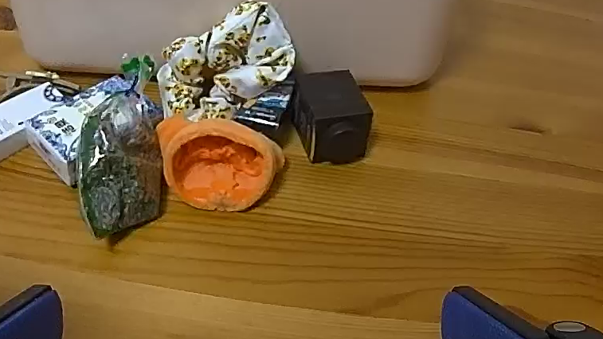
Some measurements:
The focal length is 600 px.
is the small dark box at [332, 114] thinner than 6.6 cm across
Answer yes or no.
Yes.
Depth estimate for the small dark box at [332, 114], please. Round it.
I'd estimate 31 cm.
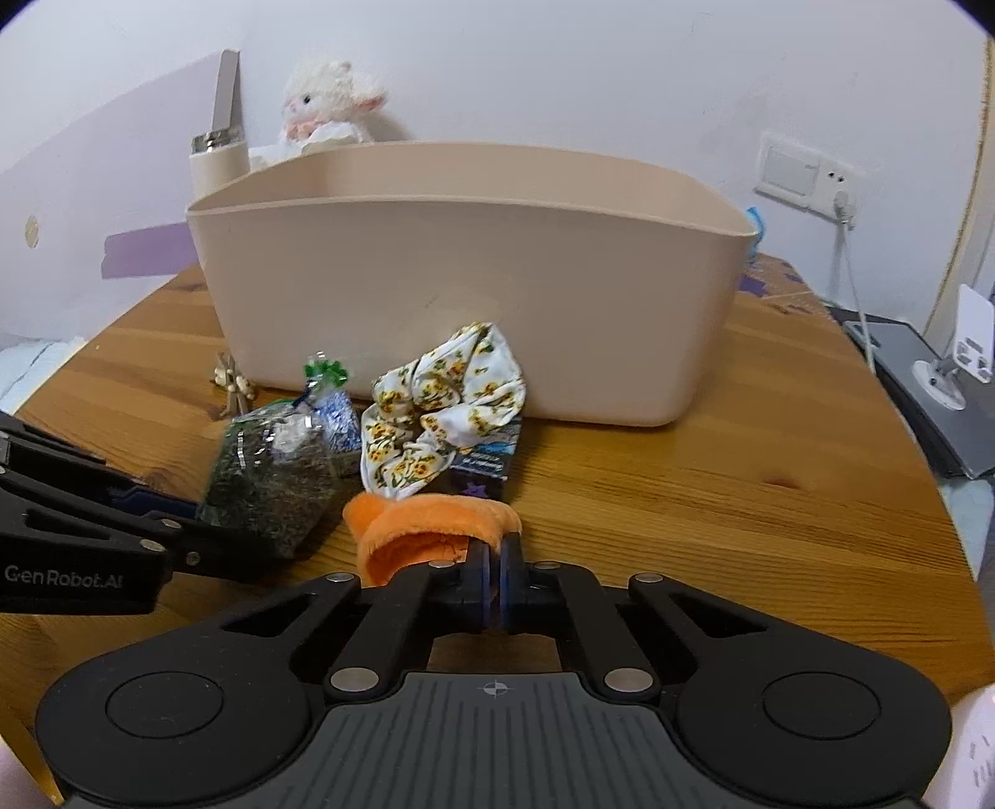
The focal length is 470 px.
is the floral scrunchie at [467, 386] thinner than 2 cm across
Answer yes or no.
No.
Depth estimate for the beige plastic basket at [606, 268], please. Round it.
I'd estimate 17 cm.
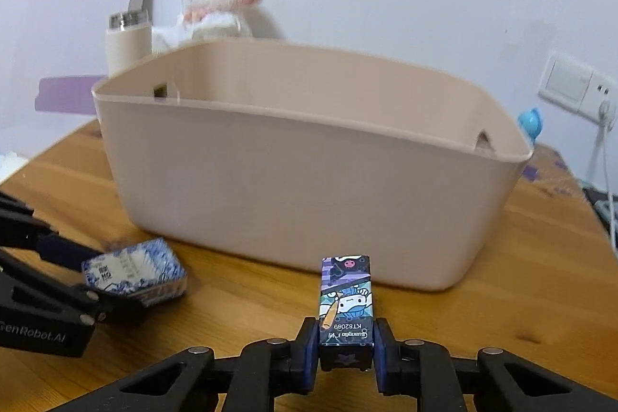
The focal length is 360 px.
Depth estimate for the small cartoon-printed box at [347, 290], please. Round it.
I'd estimate 15 cm.
